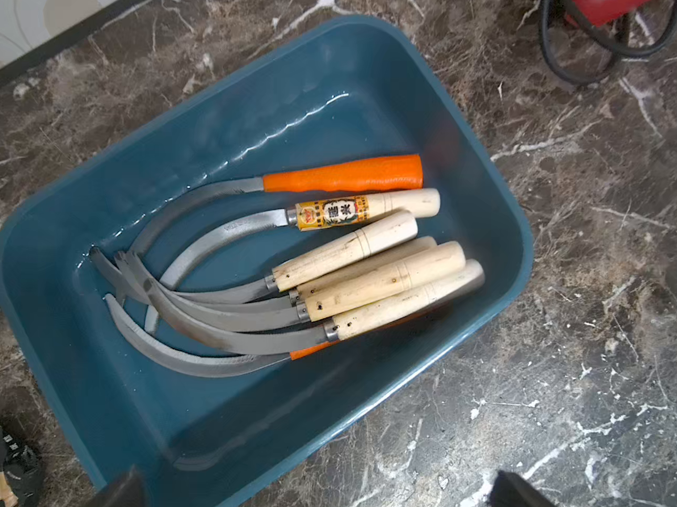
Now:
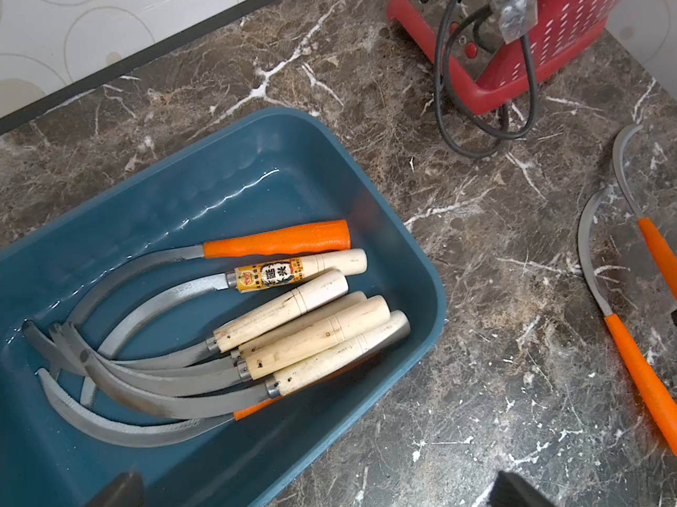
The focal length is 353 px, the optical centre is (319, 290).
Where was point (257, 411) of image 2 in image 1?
[314, 353]
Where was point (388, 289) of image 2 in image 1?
[461, 235]
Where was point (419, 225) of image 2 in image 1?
[501, 164]
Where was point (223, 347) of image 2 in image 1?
[281, 286]
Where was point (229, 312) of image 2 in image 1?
[289, 250]
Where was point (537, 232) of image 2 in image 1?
[645, 178]
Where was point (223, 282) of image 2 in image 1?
[283, 219]
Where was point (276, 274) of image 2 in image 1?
[339, 213]
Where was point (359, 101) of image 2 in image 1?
[443, 11]
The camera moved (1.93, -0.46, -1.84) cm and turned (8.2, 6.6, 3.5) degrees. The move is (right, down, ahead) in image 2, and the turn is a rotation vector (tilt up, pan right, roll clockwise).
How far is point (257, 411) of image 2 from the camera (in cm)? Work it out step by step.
Same point in image 1: (314, 353)
Lens distortion: small, but non-square pixels can throw off triangulation
Estimated depth ≈ 31.7 cm
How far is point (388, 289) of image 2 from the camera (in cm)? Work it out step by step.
Same point in image 1: (461, 235)
Lens distortion: small
Corrected for the turn = (461, 235) rotated by (-8.2, -6.6, -3.5) degrees = (412, 280)
Disparity in x = 412 - 388 = 24 px
Pixels from centre = 412 - 319 = 93 px
Depth = (focal length * move right - pixels from centre * move ahead) / disparity = (353 * 1.93 - 93 * (-1.84)) / 24 = (681.29 - (-171.12)) / 24 = 852.41 / 24 = 35.5 cm
